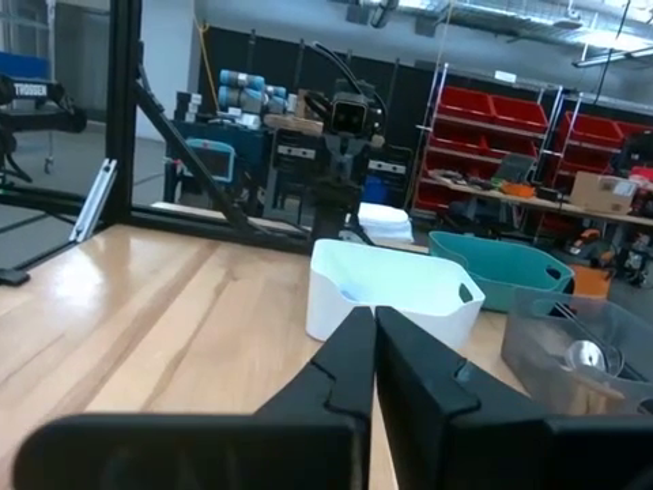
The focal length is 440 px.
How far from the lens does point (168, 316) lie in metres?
0.486

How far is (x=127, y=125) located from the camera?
698 millimetres

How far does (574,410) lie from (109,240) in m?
0.641

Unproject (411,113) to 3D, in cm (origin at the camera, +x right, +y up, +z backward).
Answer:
(83.9, 129.5, -431.7)

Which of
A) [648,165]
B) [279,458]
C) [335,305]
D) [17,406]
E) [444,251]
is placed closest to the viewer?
[279,458]

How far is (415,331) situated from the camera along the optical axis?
0.088 metres

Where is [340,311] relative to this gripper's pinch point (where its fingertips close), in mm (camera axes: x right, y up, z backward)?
(4, -50, -348)

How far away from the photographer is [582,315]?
55.2 cm

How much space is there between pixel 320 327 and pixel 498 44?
5102 millimetres

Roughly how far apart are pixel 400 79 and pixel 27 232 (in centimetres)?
341.2

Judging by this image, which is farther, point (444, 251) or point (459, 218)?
point (459, 218)

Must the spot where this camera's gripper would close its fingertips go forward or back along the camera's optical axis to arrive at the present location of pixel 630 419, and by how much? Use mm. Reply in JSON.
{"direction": "back", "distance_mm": 75}

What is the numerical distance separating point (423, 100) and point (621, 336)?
4.125 meters

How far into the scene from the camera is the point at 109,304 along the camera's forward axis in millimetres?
489

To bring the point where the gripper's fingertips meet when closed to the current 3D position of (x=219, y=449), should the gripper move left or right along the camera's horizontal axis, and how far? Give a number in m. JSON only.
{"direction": "left", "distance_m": 0.020}

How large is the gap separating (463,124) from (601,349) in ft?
12.903

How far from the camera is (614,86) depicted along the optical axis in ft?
15.255

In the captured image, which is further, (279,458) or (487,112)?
(487,112)

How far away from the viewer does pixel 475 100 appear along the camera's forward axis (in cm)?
411.2

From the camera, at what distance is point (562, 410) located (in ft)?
1.353

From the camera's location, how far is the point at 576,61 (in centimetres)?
462.3

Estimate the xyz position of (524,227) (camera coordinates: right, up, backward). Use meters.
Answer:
(1.557, 0.134, -3.427)

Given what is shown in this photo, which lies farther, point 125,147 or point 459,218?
point 459,218

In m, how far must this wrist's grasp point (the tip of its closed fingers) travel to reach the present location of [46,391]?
0.343

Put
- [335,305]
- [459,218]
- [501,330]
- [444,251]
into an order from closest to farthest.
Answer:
[335,305], [501,330], [444,251], [459,218]

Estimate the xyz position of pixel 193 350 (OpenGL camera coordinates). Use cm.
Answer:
(-13.1, -10.4, -43.3)

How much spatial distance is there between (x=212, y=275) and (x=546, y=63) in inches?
203.95
